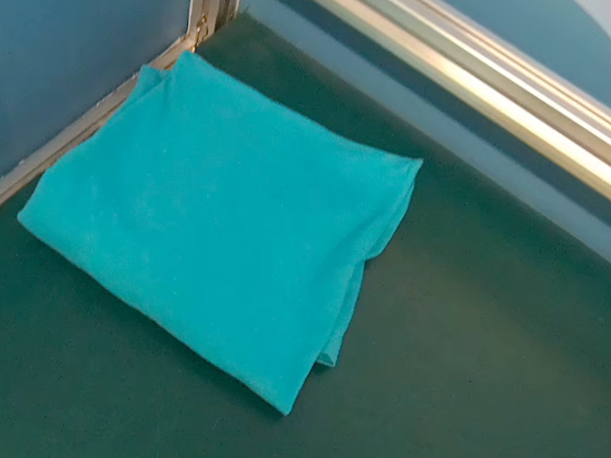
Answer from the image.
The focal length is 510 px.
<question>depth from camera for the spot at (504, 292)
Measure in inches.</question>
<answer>~15.8 inches</answer>
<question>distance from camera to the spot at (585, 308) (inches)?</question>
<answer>~16.4 inches</answer>
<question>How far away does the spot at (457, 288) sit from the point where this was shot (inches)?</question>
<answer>~15.3 inches</answer>
